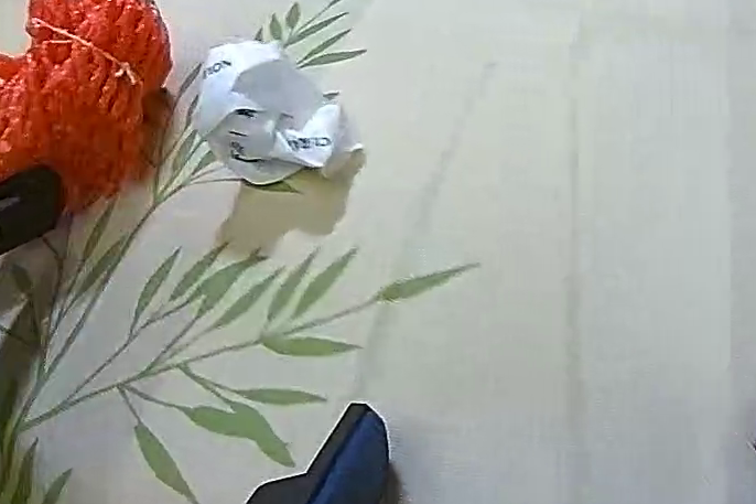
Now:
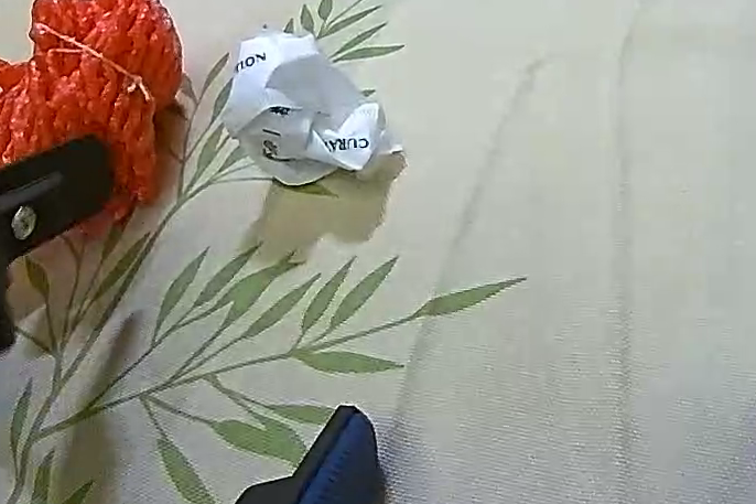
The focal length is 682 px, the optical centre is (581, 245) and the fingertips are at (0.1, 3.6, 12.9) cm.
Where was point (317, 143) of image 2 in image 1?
[281, 143]
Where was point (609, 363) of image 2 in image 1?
[561, 342]
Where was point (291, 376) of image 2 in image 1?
[259, 362]
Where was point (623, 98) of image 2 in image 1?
[576, 93]
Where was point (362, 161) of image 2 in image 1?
[323, 159]
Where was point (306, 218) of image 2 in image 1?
[273, 215]
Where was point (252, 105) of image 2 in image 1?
[220, 108]
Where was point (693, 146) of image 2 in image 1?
[643, 135]
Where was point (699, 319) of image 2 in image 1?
[650, 299]
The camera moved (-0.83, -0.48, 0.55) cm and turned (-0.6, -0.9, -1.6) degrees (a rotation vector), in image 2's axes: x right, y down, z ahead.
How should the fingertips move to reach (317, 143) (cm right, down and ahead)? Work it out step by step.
Same point in image 1: (281, 143)
Lens distortion: too large to triangulate
Estimated depth ≈ 15.1 cm
Right of the camera ≈ -6.2 cm
Down from the camera ≈ -2.4 cm
Offset = (right, down, depth) - fingertips = (-6.2, -2.4, 15.1) - (0.1, 3.6, 12.9) = (-6.3, -6.0, 2.2) cm
If I closed now, would that point be between the fingertips? no
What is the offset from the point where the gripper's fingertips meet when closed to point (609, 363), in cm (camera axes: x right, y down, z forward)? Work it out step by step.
Same point in image 1: (561, 342)
Lens distortion: small
Corrected for the turn = (561, 342) rotated by (0.6, 0.9, 1.6) degrees = (569, 334)
Disparity in x = 569 - 609 = -40 px
Pixels from centre = 569 - 581 = -12 px
Depth = (focal length · move right - pixels from centre · move ahead) / disparity = (682 · (-0.83) - (-12) · 0.55) / (-40) = (-566.06 - (-6.6)) / (-40) = -559.46 / (-40) = 14.0 cm
Right of the camera = (x - centre x) · depth / focal length = (609 - 581) · 14.0 / 682 = 0.6 cm
Down from the camera = (y - centre y) · depth / focal length = (363 - 245) · 14.0 / 682 = 2.4 cm
Offset = (right, down, depth) - fingertips = (0.6, 2.4, 14.0) - (0.1, 3.6, 12.9) = (0.5, -1.2, 1.1) cm
If I closed now, would that point be between the fingertips? maybe
